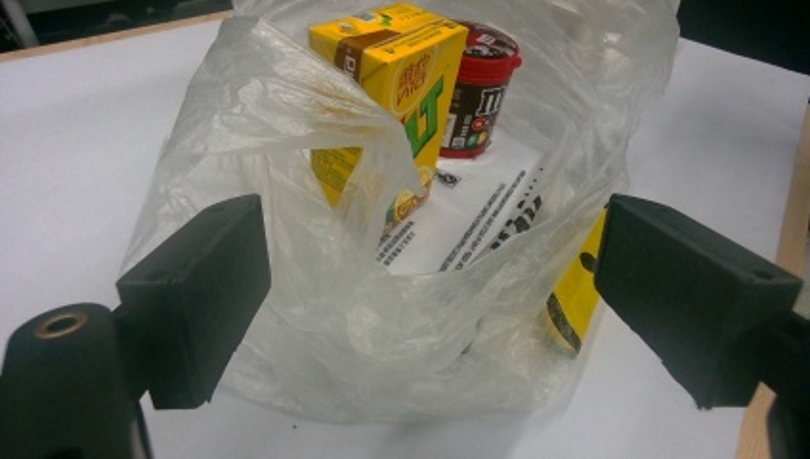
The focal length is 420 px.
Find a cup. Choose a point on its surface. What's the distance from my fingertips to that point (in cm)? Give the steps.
Where the fingertips would meet: at (441, 237), depth ~ 11.2 cm
Cup: at (484, 90), depth ~ 26.3 cm
Ahead = object depth - fingertip depth = 26.3 - 11.2 = 15.1 cm
Right of the fingertips ~ 4.1 cm
Down from the fingertips ~ -9.0 cm
Total distance = sqrt(ahead**2 + right**2 + down**2) = sqrt(15.1**2 + 4.1**2 + (-9.0)**2) = 18.1 cm
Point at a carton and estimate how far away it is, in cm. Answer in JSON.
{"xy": [386, 94], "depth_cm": 16.5}
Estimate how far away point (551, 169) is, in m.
0.283
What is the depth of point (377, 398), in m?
0.161
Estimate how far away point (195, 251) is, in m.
0.069
